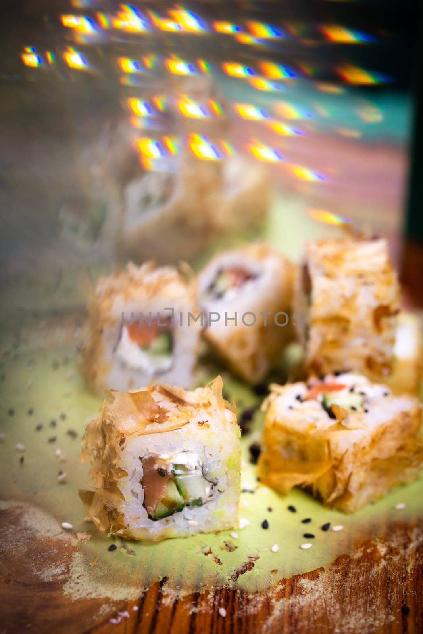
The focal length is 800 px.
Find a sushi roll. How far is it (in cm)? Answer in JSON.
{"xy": [164, 463], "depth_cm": 18.7}
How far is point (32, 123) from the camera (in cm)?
20.3
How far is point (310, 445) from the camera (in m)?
0.208
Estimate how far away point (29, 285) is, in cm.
21.1
